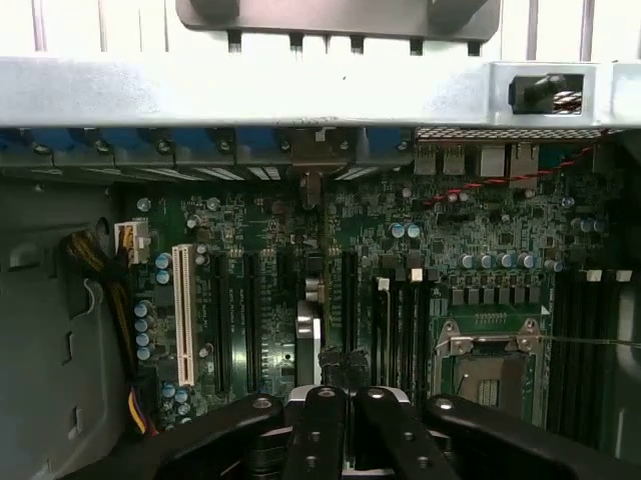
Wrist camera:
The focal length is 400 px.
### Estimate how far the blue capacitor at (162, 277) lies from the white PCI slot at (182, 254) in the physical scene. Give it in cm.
2 cm

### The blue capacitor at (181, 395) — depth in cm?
24 cm

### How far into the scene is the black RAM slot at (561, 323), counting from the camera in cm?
26 cm

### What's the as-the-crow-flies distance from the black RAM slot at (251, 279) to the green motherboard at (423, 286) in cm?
11 cm

